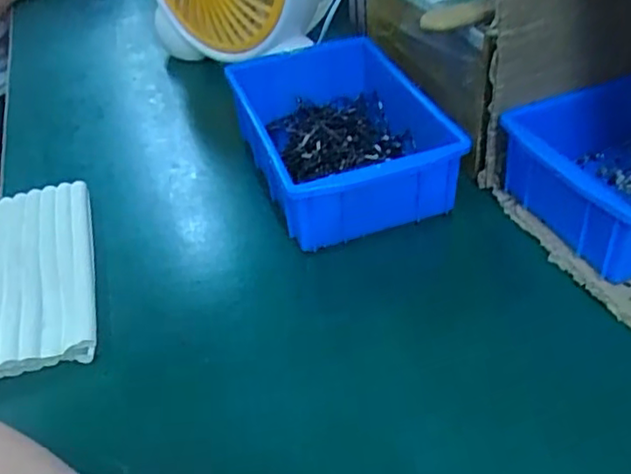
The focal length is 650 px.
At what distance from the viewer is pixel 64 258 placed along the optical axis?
47.5 centimetres

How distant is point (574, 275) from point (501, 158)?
10.6cm

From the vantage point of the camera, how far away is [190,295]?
1.462 feet

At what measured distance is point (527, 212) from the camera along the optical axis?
469mm

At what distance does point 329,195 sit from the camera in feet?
1.385

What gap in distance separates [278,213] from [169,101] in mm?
229

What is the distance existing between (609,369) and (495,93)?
19.5cm

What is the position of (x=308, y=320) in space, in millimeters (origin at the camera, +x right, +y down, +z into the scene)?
(-5, 54, 416)

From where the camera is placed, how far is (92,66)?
75.5 centimetres

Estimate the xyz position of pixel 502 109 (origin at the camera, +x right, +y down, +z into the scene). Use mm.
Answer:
(131, -89, 454)

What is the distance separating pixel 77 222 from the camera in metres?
0.499

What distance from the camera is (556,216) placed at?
1.473 feet

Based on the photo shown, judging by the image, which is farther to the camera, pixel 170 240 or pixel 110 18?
pixel 110 18

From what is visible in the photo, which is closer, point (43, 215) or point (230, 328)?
point (230, 328)

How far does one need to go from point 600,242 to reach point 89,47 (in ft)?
2.029

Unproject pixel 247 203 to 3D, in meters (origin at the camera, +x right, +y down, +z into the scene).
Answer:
(-0.054, -0.027, 0.518)

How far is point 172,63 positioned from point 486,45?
42.4 cm

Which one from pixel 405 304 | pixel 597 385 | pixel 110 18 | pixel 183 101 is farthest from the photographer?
pixel 110 18

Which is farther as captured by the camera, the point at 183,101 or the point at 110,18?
the point at 110,18

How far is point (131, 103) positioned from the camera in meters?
0.660

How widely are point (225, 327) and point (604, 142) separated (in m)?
0.326

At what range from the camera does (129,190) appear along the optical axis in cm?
54.3

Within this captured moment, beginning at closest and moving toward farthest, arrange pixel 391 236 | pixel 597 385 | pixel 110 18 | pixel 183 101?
pixel 597 385, pixel 391 236, pixel 183 101, pixel 110 18
